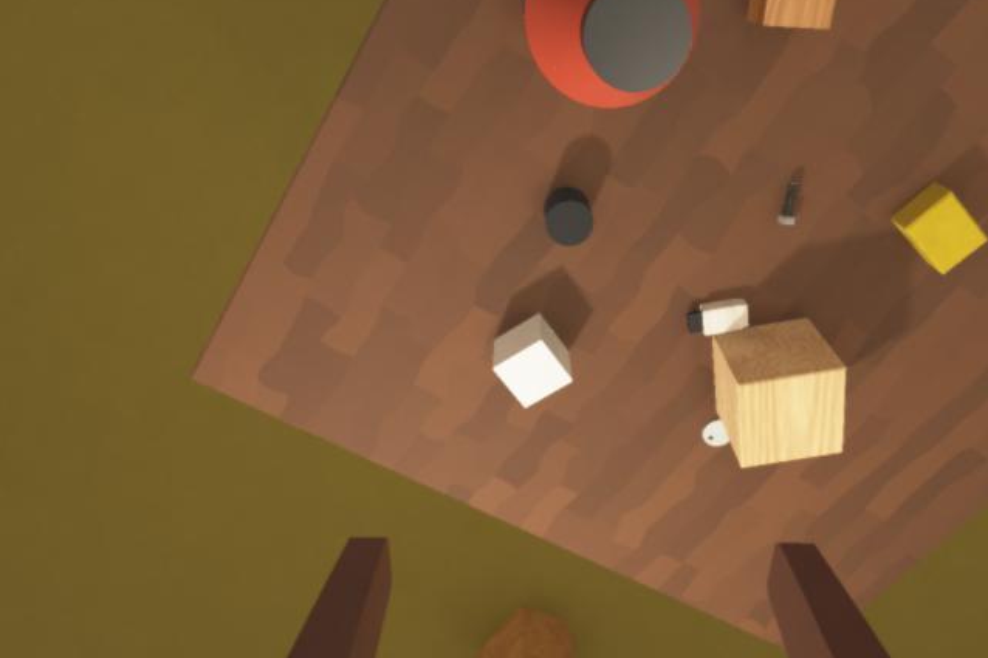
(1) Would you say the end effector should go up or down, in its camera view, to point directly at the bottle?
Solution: Up
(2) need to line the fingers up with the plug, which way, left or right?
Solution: Right
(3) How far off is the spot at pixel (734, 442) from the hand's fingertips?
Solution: 316 millimetres
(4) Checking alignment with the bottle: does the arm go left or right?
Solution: Right
